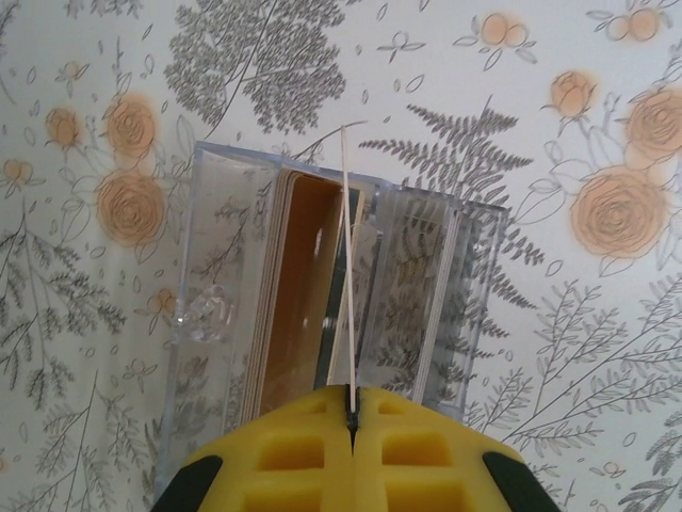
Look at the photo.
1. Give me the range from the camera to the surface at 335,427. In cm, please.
7.2
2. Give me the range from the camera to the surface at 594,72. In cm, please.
18.0
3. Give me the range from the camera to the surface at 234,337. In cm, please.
21.7
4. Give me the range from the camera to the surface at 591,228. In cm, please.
18.7
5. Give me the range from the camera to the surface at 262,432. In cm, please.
7.1
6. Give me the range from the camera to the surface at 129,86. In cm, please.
21.0
